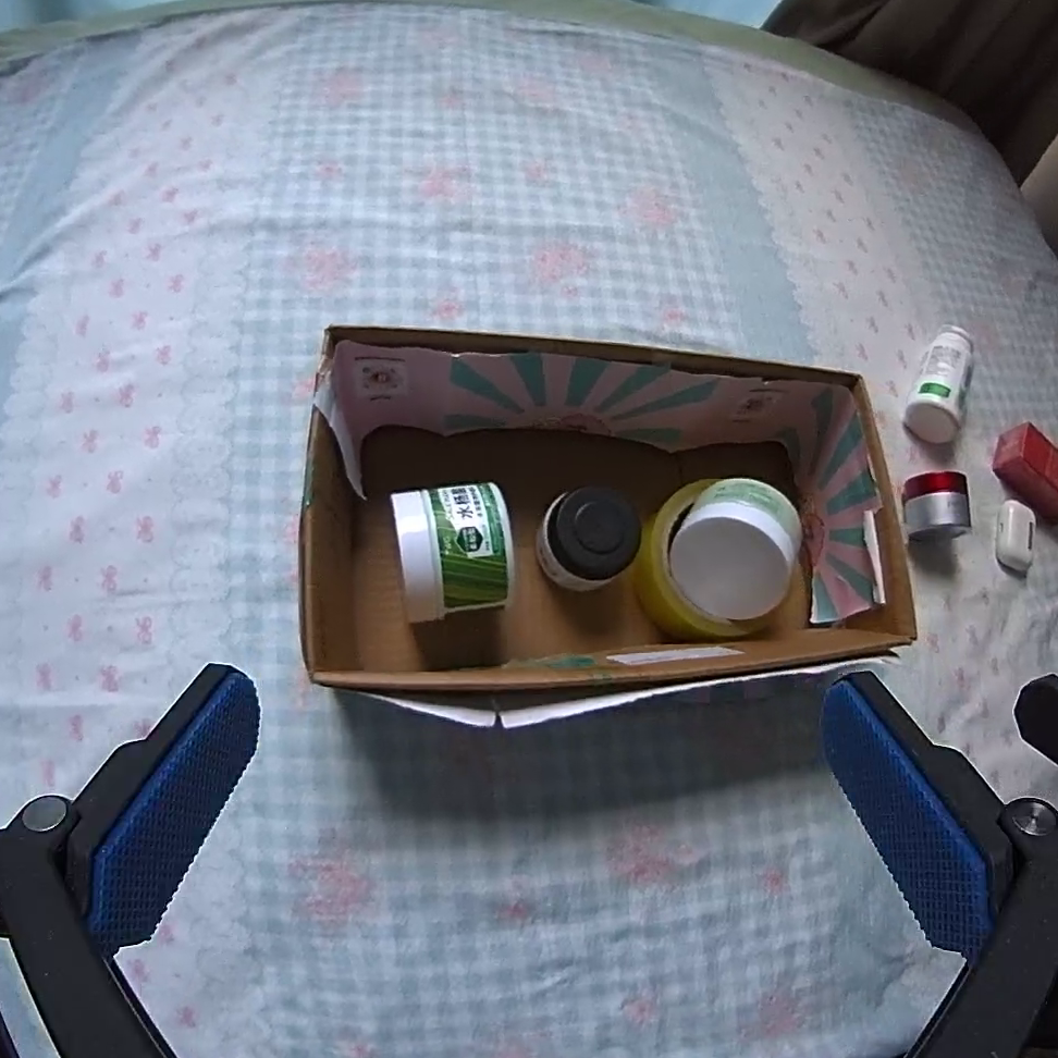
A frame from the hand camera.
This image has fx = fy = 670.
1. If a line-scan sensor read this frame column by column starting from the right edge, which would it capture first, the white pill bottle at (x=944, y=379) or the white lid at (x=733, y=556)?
The white pill bottle
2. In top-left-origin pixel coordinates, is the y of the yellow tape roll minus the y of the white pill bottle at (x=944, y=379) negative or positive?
Positive
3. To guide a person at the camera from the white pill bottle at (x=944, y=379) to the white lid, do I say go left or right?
Left
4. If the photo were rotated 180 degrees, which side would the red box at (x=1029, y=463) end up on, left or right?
Left
